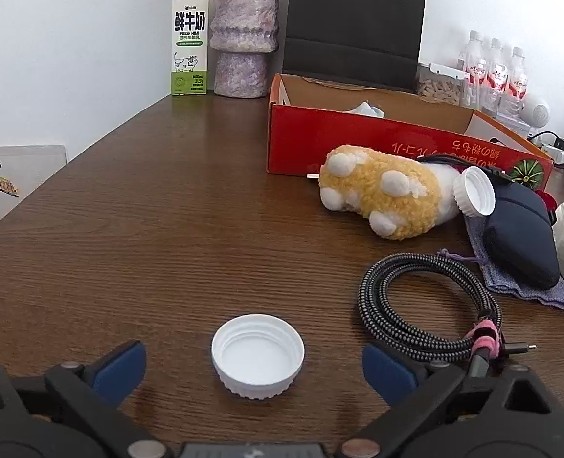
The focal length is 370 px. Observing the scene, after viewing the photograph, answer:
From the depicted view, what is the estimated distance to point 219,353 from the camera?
6.04 inches

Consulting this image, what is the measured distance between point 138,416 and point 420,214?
220 millimetres

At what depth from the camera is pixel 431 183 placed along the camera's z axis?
0.255m

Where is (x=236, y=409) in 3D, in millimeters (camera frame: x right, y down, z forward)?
(-19, 80, 147)

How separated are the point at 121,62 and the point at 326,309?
2.662ft

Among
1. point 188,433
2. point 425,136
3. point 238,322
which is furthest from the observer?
point 425,136

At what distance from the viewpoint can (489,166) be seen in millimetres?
309

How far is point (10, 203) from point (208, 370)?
1.173m

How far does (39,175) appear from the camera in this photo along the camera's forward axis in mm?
905

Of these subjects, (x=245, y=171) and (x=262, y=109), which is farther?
(x=262, y=109)

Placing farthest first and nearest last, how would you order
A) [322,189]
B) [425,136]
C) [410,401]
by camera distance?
1. [425,136]
2. [322,189]
3. [410,401]

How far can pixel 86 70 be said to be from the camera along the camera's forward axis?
2.482ft

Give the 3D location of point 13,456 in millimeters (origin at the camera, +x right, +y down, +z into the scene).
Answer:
(-47, 40, 42)

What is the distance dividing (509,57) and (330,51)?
449 millimetres

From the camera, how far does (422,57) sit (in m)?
0.717

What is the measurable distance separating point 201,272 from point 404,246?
0.504ft

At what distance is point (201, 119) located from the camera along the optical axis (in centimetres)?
53.2

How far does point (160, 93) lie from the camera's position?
0.790 meters

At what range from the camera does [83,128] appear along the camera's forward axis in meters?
0.836

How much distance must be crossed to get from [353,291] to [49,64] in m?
0.954

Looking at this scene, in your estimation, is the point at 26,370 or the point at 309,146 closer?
the point at 26,370

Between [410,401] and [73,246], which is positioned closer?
[410,401]

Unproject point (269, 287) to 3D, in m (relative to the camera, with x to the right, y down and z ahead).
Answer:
(-0.008, 0.035, 0.220)
